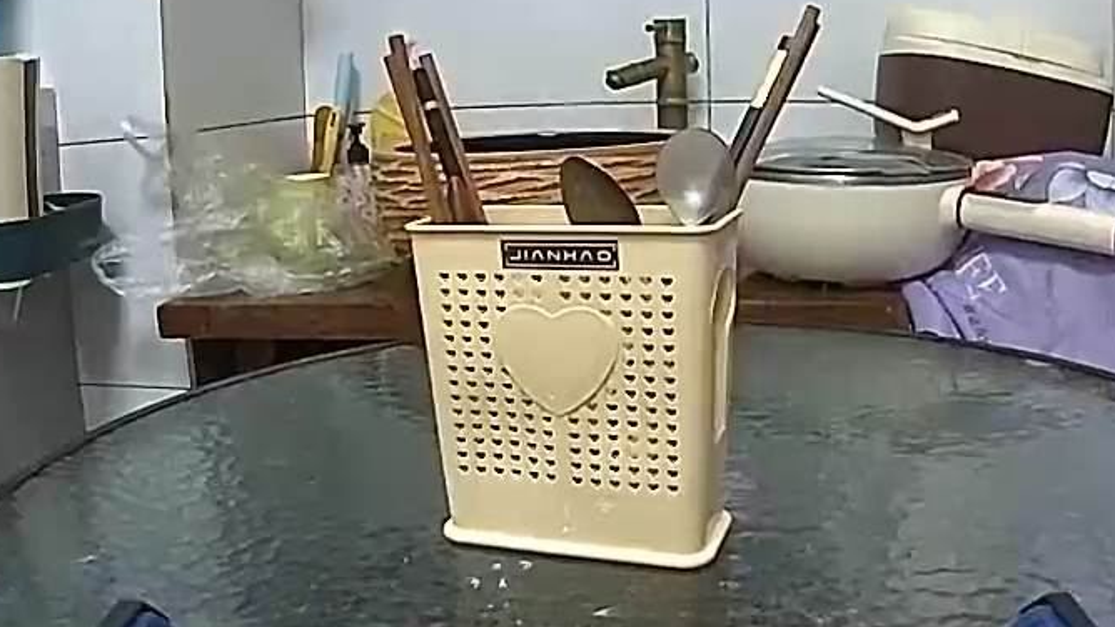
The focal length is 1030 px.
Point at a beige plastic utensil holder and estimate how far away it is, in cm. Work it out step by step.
Pixel: (576, 347)
Edges: (433, 382), (727, 391)
Span in pixels = sqrt((727 - 433)^2 + (391 - 382)^2) = 294 px
Physical span ≈ 13.6 cm
Distance = focal length * physical span / span in pixels = 1030 * 13.6 / 294 = 47.6 cm
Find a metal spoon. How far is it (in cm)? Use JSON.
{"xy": [595, 197], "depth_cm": 47.0}
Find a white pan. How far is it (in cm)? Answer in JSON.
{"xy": [818, 212], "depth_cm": 98.3}
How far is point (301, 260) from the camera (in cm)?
112.0
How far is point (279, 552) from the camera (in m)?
0.49
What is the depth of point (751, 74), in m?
1.40
